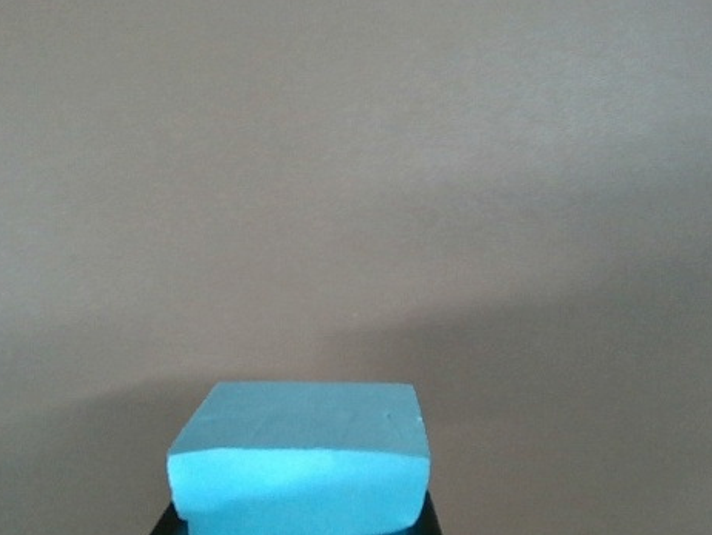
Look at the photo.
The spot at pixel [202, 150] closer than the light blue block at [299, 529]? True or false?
false
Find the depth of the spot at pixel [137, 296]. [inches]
Close to 11.0 in.
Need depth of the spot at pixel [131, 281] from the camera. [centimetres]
Around 27.8 cm.
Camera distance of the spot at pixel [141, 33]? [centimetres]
Approximately 27.3 cm.
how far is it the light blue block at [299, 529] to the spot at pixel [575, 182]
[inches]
Approximately 9.5 in.
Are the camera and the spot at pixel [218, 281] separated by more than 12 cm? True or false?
true
